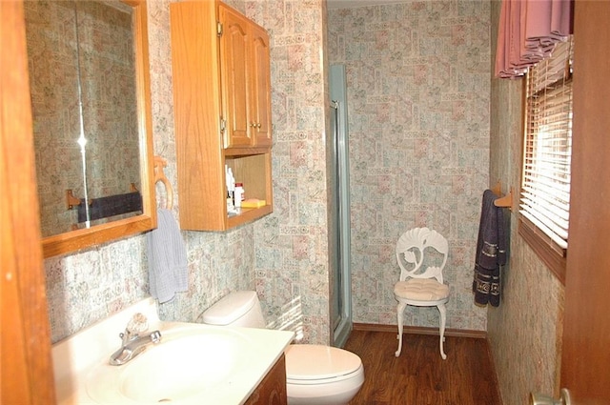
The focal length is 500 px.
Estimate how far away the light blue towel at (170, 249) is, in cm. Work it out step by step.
Edges: (164, 208), (170, 300)
Real size ~ 34.7 cm
Size in the image = sqrt((170 - 164)**2 + (300 - 208)**2) = 92 px
Depth = focal length * real size / size in the image = 500 * 34.7 / 92 = 188.6 cm
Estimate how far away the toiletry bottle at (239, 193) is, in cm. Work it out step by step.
Edges: (239, 182), (239, 207)
Real size ~ 12.3 cm
Size in the image = 207 - 182 = 25 px
Depth = focal length * real size / size in the image = 500 * 12.3 / 25 = 246.0 cm
